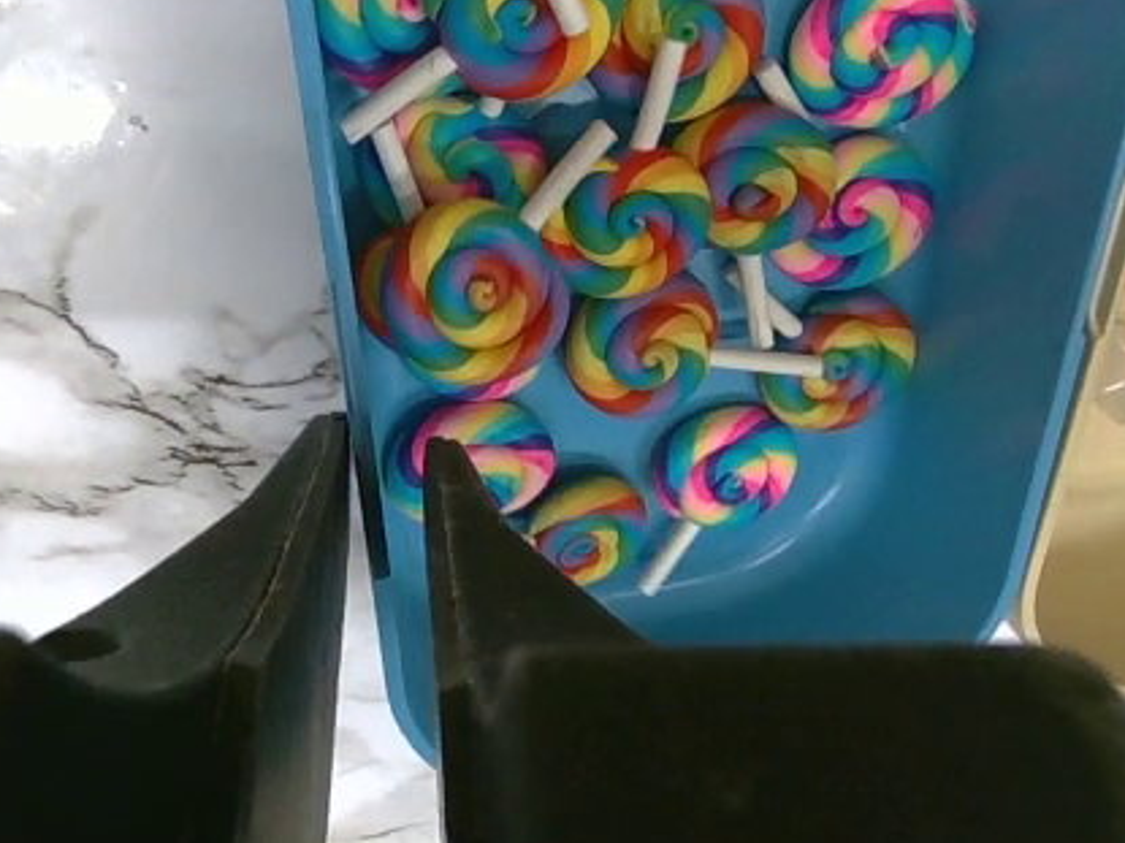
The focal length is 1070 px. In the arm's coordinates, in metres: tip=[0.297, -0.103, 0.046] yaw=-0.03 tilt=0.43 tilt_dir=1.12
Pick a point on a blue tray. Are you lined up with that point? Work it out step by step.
Blue tray: at (1082, 74)
Spot straight below the gripper: (374, 376)
Error right in the picture ~ 0.090 m
Error up in the picture ~ 0.051 m
Picture right, in the arm's axes = (cos(yaw), sin(yaw)) = (cos(-0.03), sin(-0.03)) = (1.000, -0.030)
Picture up, in the arm's axes = (-sin(yaw), cos(yaw)) = (0.030, 1.000)
Move = error right * picture right + error up * picture up = 0.090 * (1.000, -0.030) + 0.051 * (0.030, 1.000) = (0.092, 0.048) m
New position = tip + move = (0.297, -0.103) + (0.092, 0.048) = (0.389, -0.055) m
Distance to move = sqrt(0.092**2 + 0.048**2) = 0.104 m
Lined up (within 0.02 m)? 0.104 >= 0.02, so no
